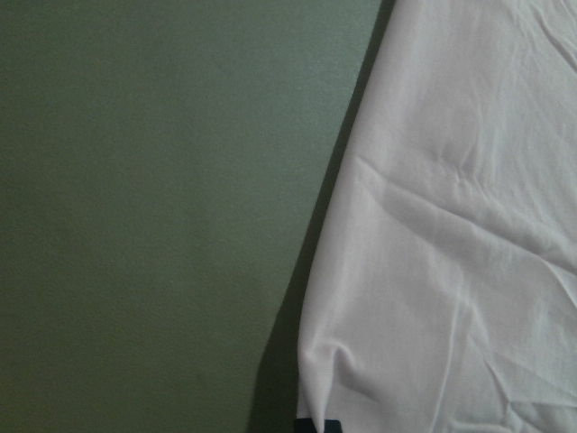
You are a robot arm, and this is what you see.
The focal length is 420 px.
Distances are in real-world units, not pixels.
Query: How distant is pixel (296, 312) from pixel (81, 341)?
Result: 7.5 centimeters
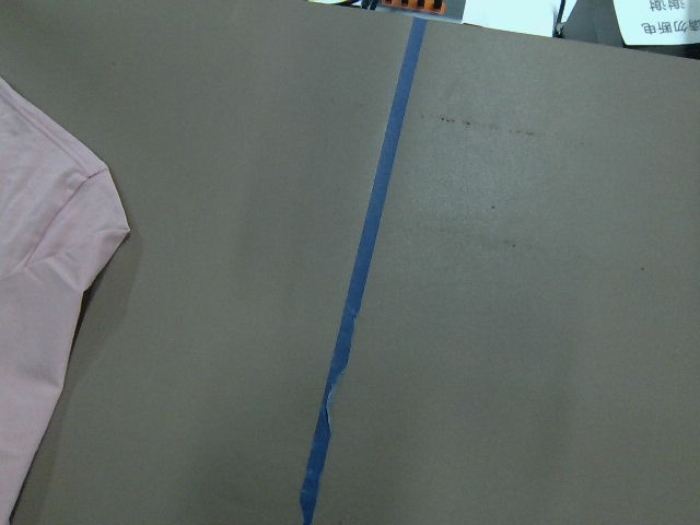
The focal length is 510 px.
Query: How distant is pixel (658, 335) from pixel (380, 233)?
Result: 18.6 centimeters
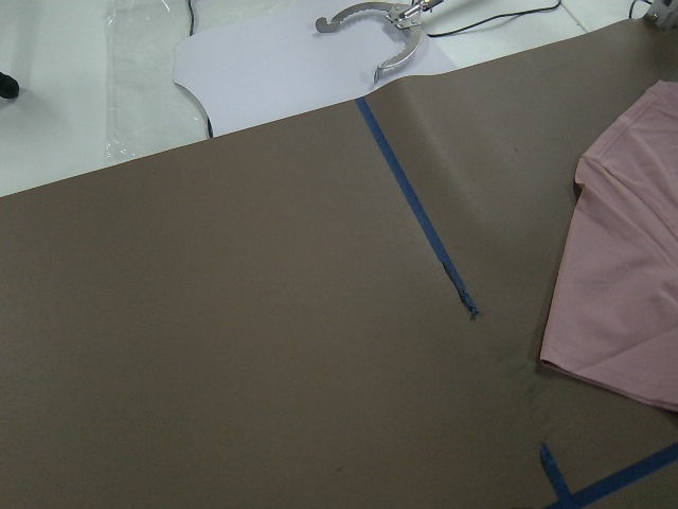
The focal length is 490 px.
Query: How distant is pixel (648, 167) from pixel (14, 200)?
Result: 60.4 centimeters
